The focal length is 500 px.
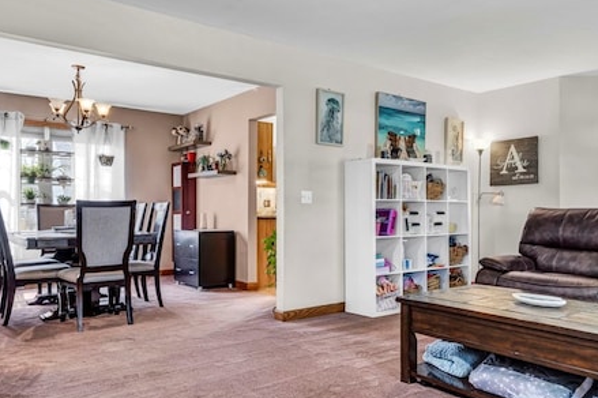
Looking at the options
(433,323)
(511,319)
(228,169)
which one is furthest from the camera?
(228,169)

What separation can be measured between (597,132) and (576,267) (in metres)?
2.17

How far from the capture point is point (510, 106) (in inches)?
234

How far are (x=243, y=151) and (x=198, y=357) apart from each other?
361 cm

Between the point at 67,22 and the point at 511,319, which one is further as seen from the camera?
the point at 67,22

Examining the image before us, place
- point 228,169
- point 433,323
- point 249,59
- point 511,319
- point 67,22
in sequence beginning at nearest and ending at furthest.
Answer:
point 511,319, point 433,323, point 67,22, point 249,59, point 228,169

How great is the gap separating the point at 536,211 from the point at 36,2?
4.41 meters

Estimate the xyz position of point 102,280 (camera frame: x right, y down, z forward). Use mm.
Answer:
(-1683, 705, 4450)

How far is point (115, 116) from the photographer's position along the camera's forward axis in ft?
25.3

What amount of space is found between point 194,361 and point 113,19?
2.50m

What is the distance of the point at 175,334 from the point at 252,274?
7.79 feet

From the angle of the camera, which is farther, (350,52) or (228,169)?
(228,169)

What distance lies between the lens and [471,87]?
19.7ft

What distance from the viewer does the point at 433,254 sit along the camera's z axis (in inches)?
212

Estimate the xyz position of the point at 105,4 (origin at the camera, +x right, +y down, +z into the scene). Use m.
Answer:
(-1.37, -1.39, 3.76)

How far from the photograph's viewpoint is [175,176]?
8024 millimetres

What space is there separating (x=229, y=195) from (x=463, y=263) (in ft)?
10.6

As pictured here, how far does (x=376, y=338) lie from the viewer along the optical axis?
3.80 meters

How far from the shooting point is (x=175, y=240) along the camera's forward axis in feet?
23.3

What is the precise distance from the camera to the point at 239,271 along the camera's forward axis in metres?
6.56

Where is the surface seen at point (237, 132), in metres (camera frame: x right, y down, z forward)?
(-0.80, -0.87, 6.75)

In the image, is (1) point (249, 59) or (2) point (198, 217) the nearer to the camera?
(1) point (249, 59)

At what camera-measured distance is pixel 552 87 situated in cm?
549
